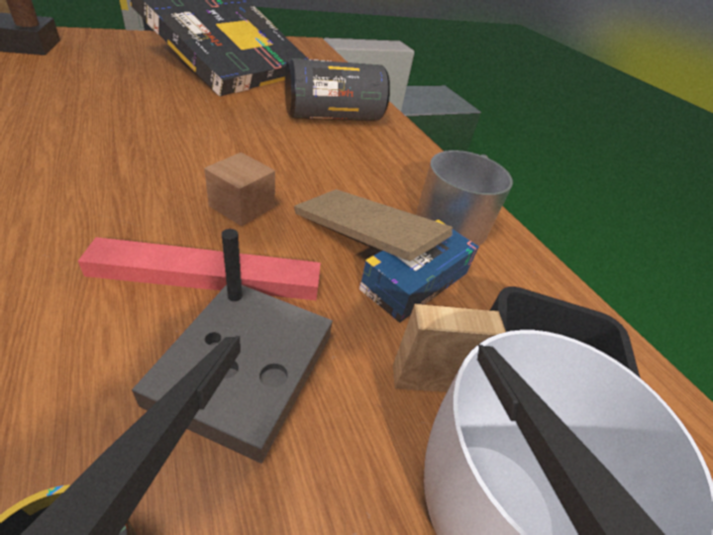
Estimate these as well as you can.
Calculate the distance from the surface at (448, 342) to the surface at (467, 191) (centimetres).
Roughly 15.2 cm
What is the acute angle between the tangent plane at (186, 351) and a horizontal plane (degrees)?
Roughly 0 degrees
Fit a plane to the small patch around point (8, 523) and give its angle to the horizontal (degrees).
Roughly 89 degrees
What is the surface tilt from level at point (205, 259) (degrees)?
Roughly 0 degrees
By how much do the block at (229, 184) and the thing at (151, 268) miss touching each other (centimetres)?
Roughly 4.8 cm
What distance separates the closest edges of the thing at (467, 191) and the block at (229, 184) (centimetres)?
Roughly 13.1 cm
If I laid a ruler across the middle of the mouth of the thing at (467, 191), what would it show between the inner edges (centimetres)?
Roughly 6.8 cm
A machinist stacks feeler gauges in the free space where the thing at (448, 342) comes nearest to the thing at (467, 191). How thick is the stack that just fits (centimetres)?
Roughly 12.9 cm
